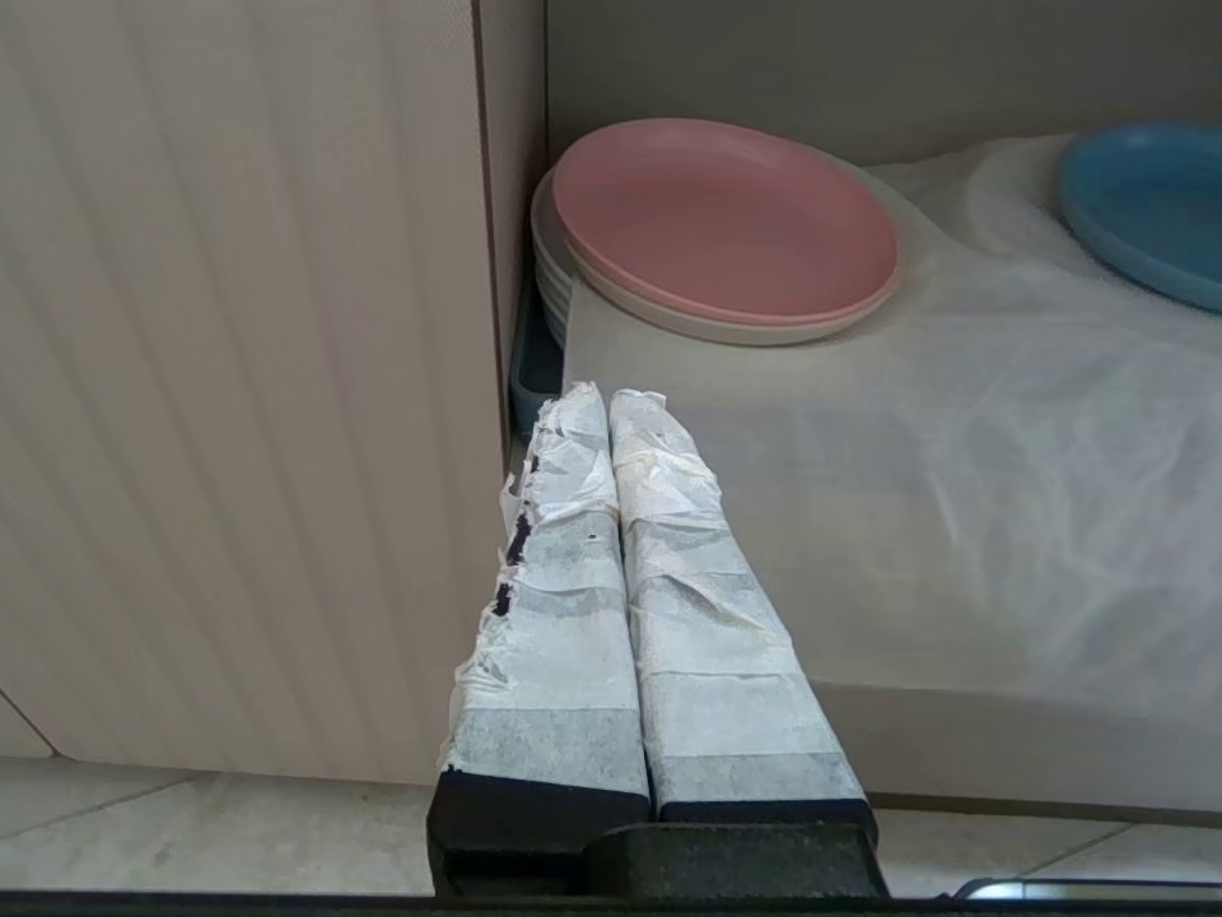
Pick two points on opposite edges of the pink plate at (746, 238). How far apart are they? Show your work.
Actual size ≈ 20.0 cm
Opposite edges: (547, 195), (899, 271)
Size in pixels = sqrt((899 - 547)^2 + (271 - 195)^2) = 360 px
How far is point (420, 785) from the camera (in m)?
0.713
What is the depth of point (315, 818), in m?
0.753
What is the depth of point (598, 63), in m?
0.639
